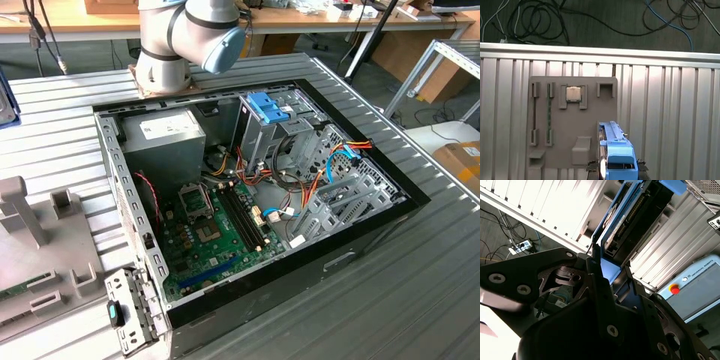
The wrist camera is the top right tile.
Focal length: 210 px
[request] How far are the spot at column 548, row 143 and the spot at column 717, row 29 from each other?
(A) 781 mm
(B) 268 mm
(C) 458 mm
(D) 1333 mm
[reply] (D) 1333 mm
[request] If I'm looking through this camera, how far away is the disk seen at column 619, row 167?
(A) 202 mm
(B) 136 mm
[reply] (B) 136 mm
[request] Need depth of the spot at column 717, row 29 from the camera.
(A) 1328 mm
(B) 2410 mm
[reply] (A) 1328 mm
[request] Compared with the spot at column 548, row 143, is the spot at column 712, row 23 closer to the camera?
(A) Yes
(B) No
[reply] (B) No
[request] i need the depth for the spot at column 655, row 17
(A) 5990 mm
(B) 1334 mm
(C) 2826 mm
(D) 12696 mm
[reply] (B) 1334 mm
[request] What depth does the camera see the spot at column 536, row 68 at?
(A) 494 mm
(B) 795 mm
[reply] (A) 494 mm
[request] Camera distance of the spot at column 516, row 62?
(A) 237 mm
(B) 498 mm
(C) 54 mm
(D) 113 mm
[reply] (B) 498 mm
